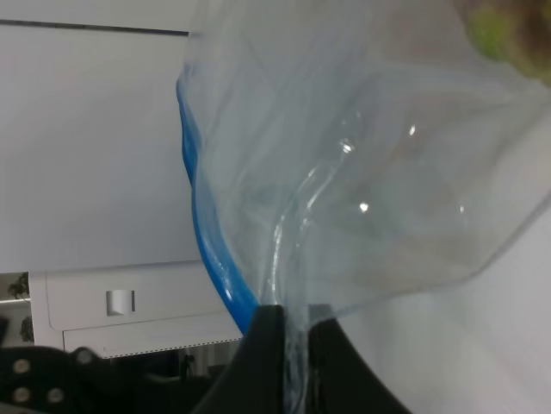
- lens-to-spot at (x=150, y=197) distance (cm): 89
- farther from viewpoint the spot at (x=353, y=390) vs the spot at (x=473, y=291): spot at (x=473, y=291)
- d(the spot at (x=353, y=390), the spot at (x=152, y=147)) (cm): 79
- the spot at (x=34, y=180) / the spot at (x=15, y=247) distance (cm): 14
